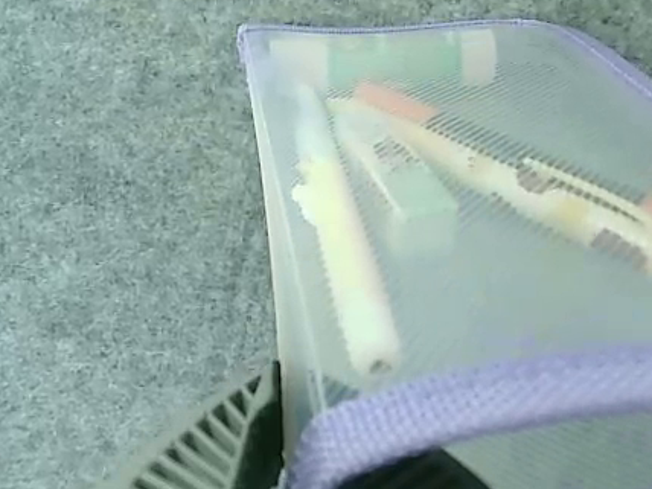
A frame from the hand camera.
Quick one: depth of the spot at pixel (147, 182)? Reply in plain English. I'd say 0.272m.
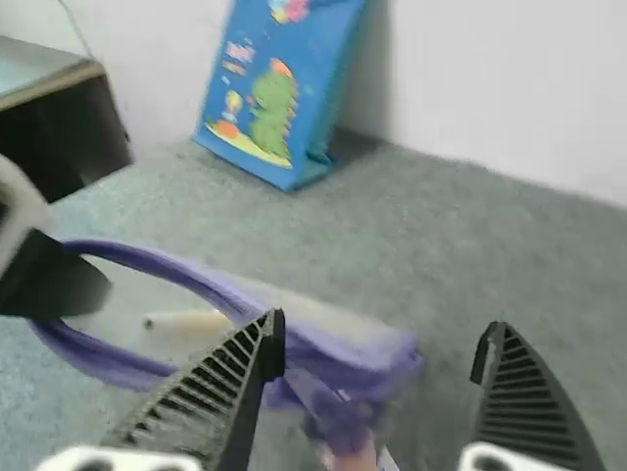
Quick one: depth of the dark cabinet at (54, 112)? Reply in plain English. I'd say 1.044m.
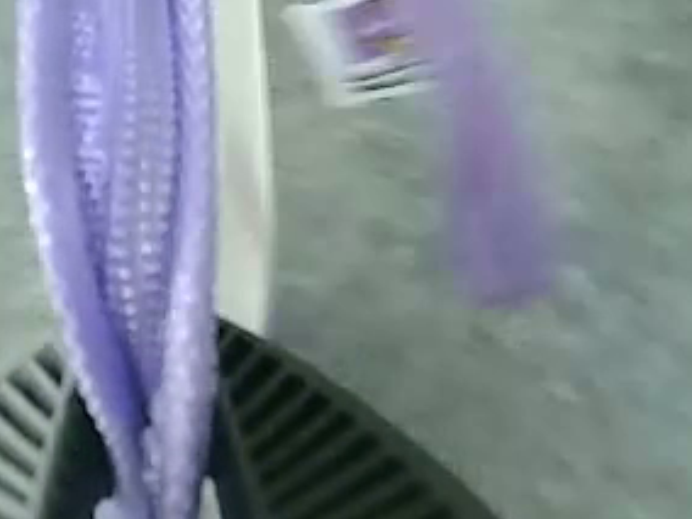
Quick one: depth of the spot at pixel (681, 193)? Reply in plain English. I'd say 0.319m.
